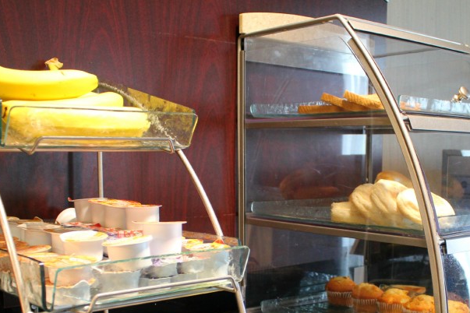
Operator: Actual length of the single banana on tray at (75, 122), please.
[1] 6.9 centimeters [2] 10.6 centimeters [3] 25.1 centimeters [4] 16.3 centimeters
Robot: 4
